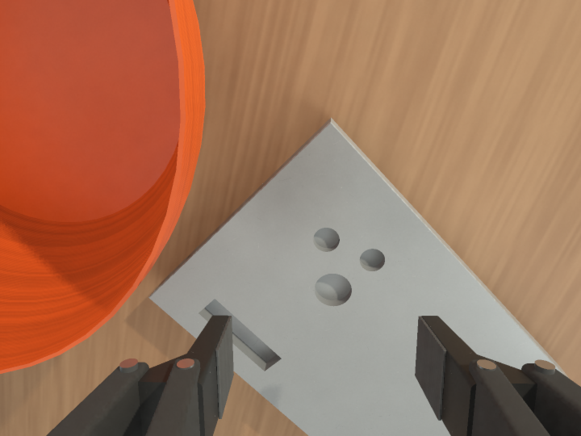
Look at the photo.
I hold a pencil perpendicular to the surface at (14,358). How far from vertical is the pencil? 86 degrees.
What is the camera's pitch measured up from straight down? 21 degrees.
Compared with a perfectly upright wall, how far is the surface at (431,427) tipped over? 90 degrees.
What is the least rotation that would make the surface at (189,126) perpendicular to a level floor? 4 degrees.
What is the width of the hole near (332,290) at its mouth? 2 cm.
